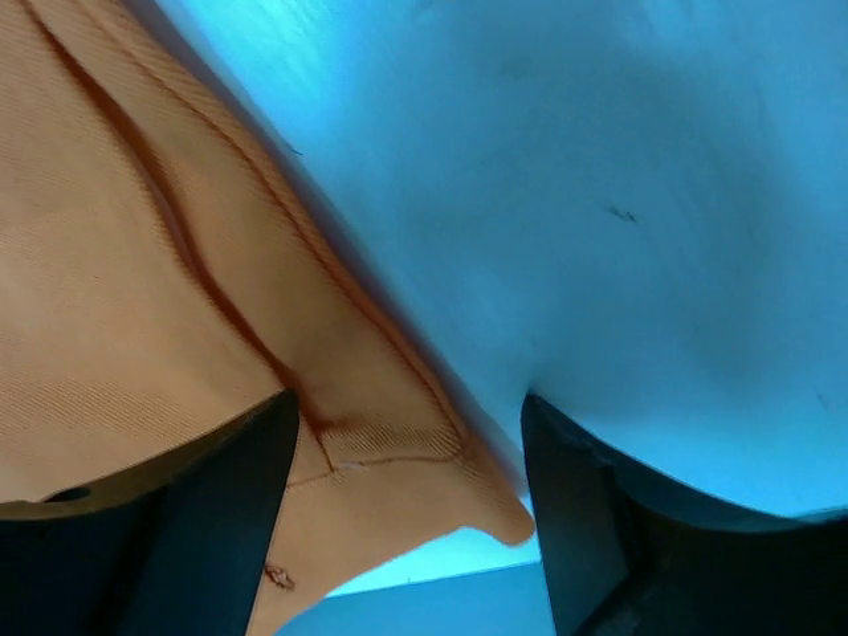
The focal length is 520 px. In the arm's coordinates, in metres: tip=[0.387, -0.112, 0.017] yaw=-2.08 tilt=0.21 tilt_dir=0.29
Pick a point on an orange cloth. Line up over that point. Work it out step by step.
Orange cloth: at (172, 285)
Going straight down, the gripper lands at: (402, 383)
Offset right in the image ≈ -0.057 m
Offset up in the image ≈ 0.032 m
Image right, in the arm's axes = (cos(yaw), sin(yaw)) = (cos(-2.08), sin(-2.08)) = (-0.487, -0.873)
Image up, in the arm's axes = (-sin(yaw), cos(yaw)) = (0.873, -0.487)
Move = offset right · image right + offset up · image up = -0.057 · (-0.487, -0.873) + 0.032 · (0.873, -0.487) = (0.056, 0.034) m
Target = tip + move = (0.387, -0.112) + (0.056, 0.034) = (0.443, -0.078) m
Length of the move = √(0.056² + 0.034²) = 0.066 m
Already lined up (within 0.02 m)? 0.066 ≥ 0.02, so no
